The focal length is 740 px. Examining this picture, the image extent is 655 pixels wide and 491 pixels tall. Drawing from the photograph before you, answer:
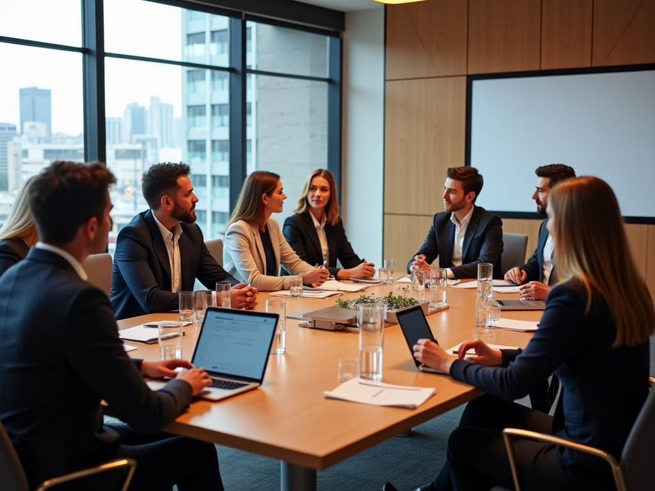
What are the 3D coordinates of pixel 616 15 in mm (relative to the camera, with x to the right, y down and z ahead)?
(2696, -2148, 6914)

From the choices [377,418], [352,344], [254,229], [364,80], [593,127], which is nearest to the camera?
[377,418]

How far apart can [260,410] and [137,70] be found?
524cm

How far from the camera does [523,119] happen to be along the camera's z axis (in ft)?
24.7

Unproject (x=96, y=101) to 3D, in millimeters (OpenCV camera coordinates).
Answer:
(-1910, -1190, 6148)

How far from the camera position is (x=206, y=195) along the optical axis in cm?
762

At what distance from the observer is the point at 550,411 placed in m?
3.27

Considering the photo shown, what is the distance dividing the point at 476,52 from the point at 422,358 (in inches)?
232

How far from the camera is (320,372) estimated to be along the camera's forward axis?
2.49 metres

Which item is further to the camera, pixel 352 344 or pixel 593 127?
pixel 593 127

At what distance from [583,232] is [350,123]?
264 inches

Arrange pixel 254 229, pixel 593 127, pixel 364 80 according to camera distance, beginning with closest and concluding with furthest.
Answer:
pixel 254 229, pixel 593 127, pixel 364 80

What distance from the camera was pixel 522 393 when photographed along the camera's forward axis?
221cm

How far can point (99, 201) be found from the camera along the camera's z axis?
6.49ft

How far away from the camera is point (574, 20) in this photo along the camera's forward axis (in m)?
7.14

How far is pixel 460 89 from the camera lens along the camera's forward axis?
7.84 meters

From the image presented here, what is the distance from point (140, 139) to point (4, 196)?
144 centimetres

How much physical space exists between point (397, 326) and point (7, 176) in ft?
12.7

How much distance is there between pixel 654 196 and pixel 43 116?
17.9 feet

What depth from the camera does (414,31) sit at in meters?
8.09

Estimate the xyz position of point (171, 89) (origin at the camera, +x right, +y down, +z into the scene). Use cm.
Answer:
(-149, -149, 708)

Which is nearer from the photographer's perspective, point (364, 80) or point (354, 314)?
point (354, 314)

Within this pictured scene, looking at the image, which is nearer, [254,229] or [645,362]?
[645,362]
